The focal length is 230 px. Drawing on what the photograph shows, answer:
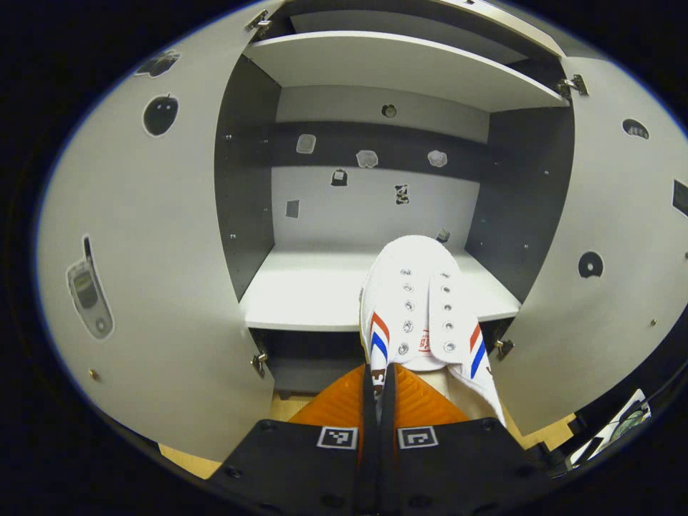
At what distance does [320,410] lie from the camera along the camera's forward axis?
80 mm

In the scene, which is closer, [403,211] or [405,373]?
[405,373]

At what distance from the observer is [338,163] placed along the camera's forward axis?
0.479m

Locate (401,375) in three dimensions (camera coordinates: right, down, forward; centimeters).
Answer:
(2.9, 7.4, 10.8)

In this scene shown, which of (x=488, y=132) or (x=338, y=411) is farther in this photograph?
(x=488, y=132)

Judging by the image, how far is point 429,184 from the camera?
1.671ft

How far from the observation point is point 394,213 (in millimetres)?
553

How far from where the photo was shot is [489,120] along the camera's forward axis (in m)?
0.402

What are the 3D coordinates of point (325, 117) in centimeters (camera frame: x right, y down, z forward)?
(-5.3, -35.0, 41.9)

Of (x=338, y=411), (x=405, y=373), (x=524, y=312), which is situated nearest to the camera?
(x=338, y=411)

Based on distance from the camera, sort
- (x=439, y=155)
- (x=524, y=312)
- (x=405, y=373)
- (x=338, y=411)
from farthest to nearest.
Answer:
(x=439, y=155) → (x=524, y=312) → (x=405, y=373) → (x=338, y=411)

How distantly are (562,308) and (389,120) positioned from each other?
55.0cm

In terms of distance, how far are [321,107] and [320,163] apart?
0.510 ft

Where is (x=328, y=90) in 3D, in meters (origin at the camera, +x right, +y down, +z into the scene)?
(-0.053, -0.419, 0.380)

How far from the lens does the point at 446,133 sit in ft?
1.429

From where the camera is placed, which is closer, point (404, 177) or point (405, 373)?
point (405, 373)

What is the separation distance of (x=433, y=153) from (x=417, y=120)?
10.1cm

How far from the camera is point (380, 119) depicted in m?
0.422

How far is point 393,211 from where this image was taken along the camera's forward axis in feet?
1.797

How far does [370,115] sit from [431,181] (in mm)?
236

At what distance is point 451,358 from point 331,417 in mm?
84

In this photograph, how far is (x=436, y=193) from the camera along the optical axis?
52.3 centimetres

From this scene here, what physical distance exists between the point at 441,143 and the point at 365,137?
0.185m
